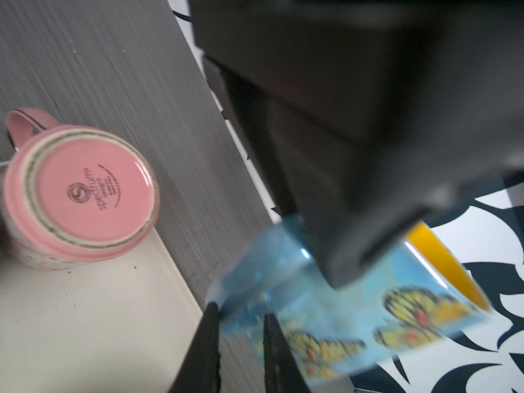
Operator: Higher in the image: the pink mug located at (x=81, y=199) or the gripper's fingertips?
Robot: the pink mug located at (x=81, y=199)
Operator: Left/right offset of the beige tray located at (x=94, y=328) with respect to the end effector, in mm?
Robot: left 151 mm
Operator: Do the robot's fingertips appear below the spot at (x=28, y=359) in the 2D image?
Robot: no
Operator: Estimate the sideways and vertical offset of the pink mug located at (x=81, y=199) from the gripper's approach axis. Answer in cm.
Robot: left 10.5 cm; up 2.5 cm
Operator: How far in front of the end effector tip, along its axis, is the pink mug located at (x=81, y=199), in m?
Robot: 0.063 m
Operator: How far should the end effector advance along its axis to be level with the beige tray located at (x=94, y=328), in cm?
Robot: 7.9 cm
